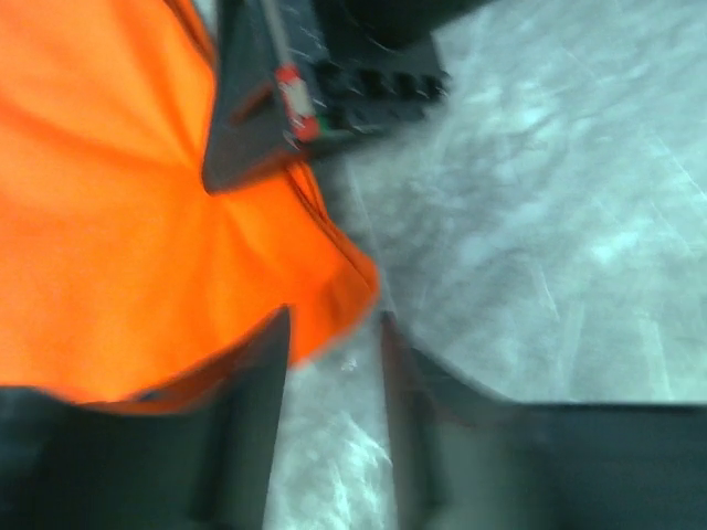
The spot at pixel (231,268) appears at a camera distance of 0.201m.
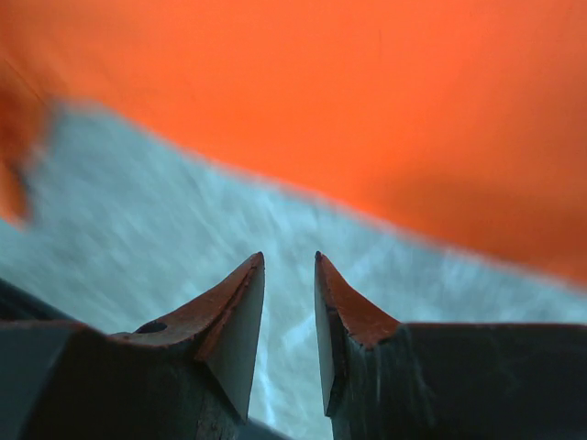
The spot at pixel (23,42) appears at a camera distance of 0.243m.
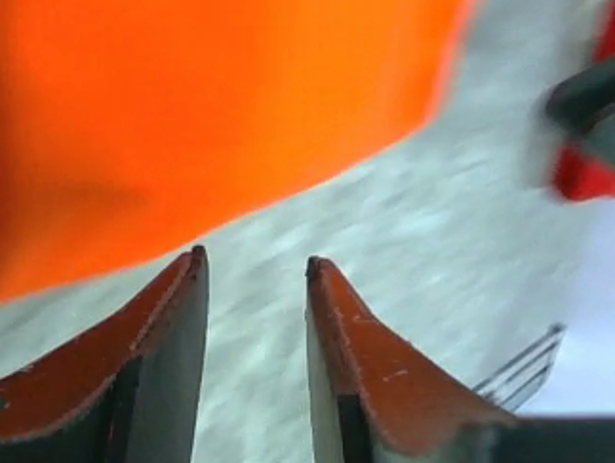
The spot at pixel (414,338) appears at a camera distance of 0.466m.
